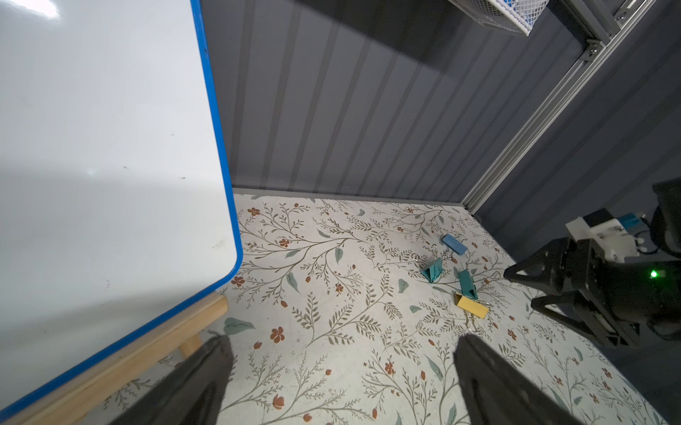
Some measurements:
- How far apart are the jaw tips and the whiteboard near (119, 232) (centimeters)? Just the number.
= 14.3
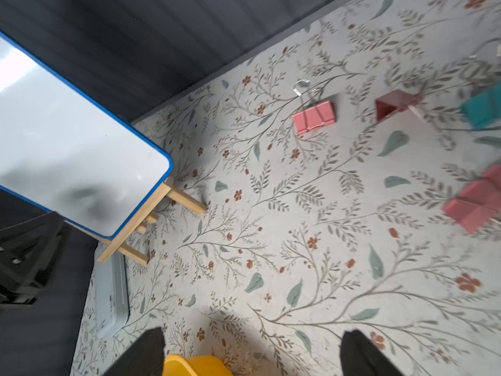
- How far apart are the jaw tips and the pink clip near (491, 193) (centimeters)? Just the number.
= 20.7
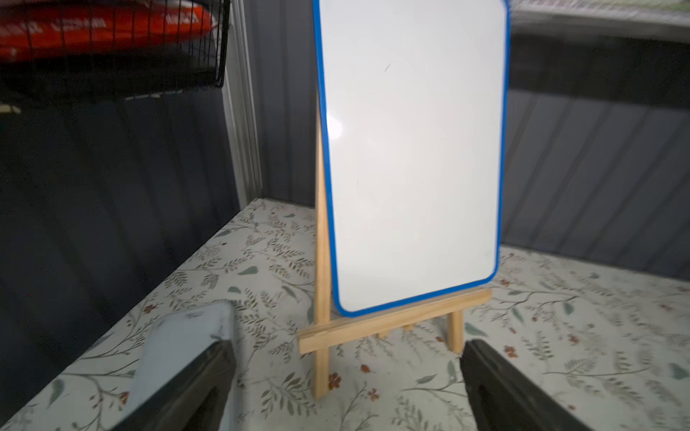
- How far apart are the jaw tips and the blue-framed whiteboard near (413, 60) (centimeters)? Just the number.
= 24.5
